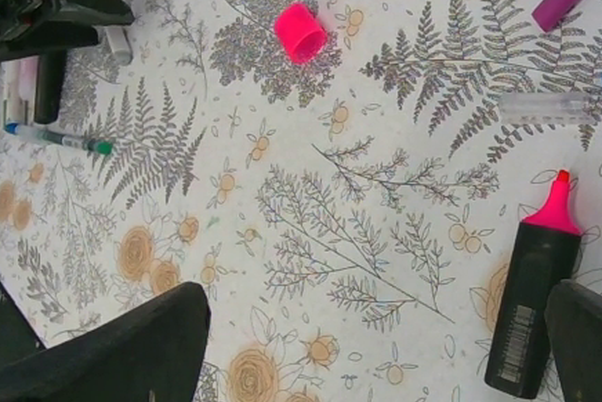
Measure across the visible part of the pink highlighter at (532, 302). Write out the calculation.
True span ≈ 9.8 cm
Opposite edges: (511, 394), (564, 172)
Span in pixels = √((564 − 511)² + (394 − 172)²) = 228 px
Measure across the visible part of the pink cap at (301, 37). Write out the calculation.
True span ≈ 3.4 cm
Opposite edges: (283, 11), (315, 56)
Span in pixels = √((315 − 283)² + (56 − 11)²) = 55 px
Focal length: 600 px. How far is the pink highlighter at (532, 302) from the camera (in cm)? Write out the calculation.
Distance from the camera = focal length × true span / span in pixels = 600 × 9.8 / 228 = 25.8 cm
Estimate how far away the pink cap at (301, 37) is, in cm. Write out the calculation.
Distance from the camera = focal length × true span / span in pixels = 600 × 3.4 / 55 = 37.1 cm
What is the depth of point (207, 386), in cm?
36.7
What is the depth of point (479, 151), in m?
0.296
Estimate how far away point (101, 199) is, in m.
0.465
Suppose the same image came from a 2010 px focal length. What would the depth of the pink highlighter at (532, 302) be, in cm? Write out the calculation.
Distance from the camera = focal length × true span / span in pixels = 2010 × 9.8 / 228 = 86.4 cm
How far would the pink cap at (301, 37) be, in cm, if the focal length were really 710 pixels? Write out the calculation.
Distance from the camera = focal length × true span / span in pixels = 710 × 3.4 / 55 = 43.9 cm
